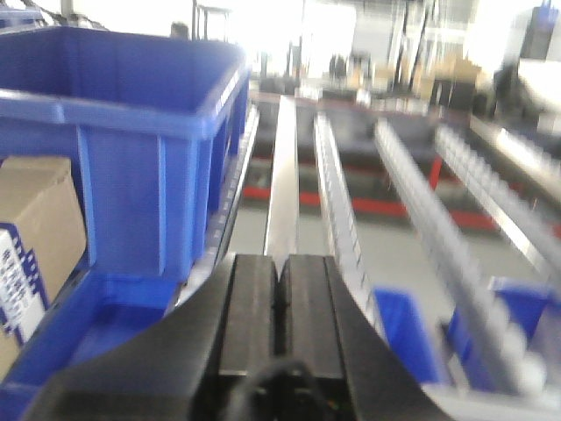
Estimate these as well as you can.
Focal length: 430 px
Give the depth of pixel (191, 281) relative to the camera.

0.437 m

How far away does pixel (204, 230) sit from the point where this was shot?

0.461 m

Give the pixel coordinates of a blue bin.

(132, 148)

